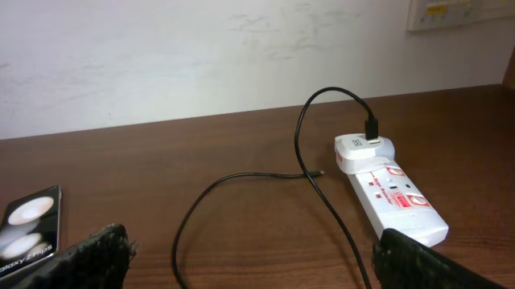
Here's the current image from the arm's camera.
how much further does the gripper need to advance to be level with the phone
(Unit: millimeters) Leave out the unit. 204
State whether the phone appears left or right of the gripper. left
